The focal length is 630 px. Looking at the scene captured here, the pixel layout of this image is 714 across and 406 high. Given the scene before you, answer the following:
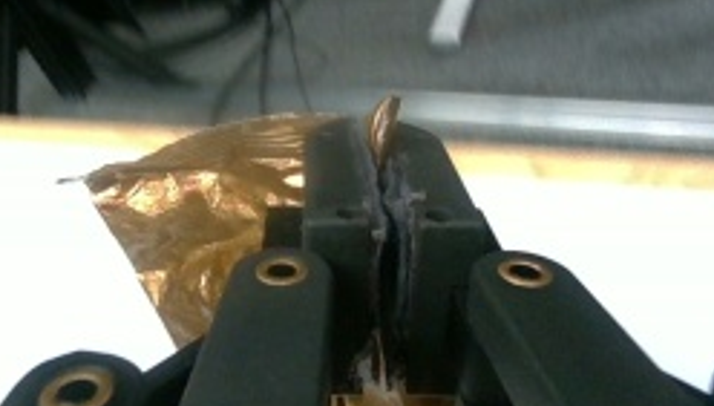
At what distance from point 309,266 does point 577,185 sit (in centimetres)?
29.4

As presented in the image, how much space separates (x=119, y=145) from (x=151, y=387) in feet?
1.375

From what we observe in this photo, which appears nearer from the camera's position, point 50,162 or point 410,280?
point 410,280

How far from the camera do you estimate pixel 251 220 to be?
118mm

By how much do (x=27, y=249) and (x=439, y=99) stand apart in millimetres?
1041

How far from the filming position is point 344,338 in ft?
0.283

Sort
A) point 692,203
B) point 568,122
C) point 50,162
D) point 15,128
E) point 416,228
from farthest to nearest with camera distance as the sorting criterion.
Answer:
point 568,122, point 15,128, point 50,162, point 692,203, point 416,228

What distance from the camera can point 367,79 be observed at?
1.419m

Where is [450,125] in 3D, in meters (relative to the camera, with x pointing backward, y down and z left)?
(-1.275, -0.159, -0.187)

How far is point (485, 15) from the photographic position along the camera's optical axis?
4.835 feet

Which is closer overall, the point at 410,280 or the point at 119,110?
the point at 410,280

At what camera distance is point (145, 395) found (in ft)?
0.195

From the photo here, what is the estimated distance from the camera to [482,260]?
78 millimetres

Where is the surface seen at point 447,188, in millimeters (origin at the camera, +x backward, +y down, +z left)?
(-89, -2, -12)

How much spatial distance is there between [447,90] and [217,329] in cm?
131.8

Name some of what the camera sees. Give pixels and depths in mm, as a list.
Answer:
- gold foil (197, 214): 125 mm

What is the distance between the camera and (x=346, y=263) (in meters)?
0.082

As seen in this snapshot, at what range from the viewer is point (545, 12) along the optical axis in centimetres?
143.2
